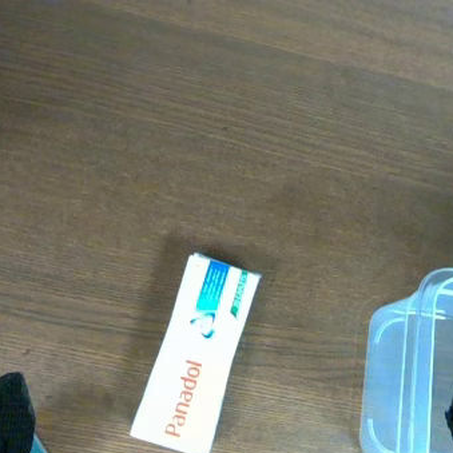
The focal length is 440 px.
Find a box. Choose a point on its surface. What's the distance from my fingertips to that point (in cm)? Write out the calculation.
Where the fingertips would meet: at (241, 395), depth ~ 9.5 cm
Box: at (174, 422), depth ~ 27.0 cm
Ahead = object depth - fingertip depth = 27.0 - 9.5 = 17.5 cm
Right of the fingertips ~ -4.4 cm
Down from the fingertips ~ 8.0 cm
Total distance = sqrt(ahead**2 + right**2 + down**2) = sqrt(17.5**2 + (-4.4)**2 + 8.0**2) = 19.7 cm
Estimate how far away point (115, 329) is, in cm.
30.6
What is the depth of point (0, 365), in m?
0.29
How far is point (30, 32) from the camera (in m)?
0.36
